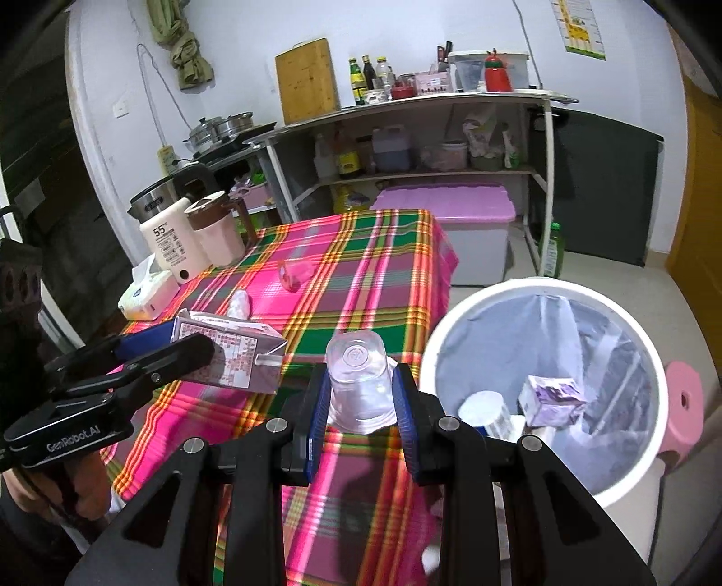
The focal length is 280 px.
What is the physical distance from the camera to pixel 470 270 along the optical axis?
3.145ft

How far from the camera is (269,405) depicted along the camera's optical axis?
0.764ft

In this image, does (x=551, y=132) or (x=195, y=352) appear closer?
(x=195, y=352)

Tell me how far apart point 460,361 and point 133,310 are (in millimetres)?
546

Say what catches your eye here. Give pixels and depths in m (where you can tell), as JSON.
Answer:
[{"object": "purple carton", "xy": [551, 401], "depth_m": 0.227}, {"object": "clear plastic cup", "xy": [359, 386]}, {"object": "white trash bin", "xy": [542, 289], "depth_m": 0.255}, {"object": "pink stool", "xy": [684, 401]}]

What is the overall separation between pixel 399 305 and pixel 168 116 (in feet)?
5.49

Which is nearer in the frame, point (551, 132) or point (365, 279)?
point (365, 279)

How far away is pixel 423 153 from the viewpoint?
1038mm

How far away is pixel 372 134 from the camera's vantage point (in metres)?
1.05

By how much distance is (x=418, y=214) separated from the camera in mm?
455

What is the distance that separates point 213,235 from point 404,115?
1.04 m

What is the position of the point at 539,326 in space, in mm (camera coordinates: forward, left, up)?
(267, -206, -26)

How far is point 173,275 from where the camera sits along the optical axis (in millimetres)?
462

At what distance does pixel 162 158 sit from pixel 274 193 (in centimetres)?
76.0

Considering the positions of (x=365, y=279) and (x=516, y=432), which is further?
(x=365, y=279)

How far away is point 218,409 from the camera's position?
240 mm

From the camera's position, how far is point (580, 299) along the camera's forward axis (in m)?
0.23

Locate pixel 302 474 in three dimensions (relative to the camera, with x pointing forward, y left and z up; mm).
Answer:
(63, 15, -46)
